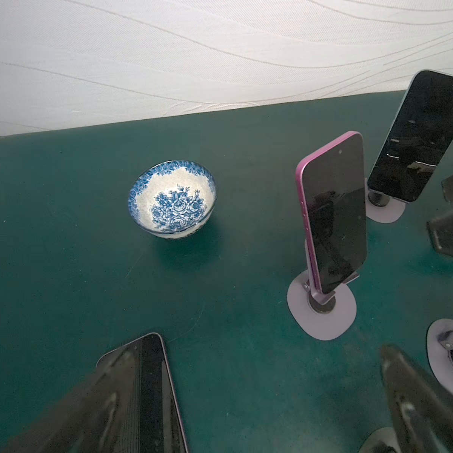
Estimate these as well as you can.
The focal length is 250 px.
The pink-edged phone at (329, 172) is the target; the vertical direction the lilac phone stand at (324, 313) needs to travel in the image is up.
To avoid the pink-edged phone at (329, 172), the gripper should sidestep left.
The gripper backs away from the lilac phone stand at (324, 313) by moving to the left.
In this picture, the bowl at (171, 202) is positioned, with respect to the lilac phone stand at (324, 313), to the left.
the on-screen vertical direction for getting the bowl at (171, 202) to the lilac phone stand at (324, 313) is down
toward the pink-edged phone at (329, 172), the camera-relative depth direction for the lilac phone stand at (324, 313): closer
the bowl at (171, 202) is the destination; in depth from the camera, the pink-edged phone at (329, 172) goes farther
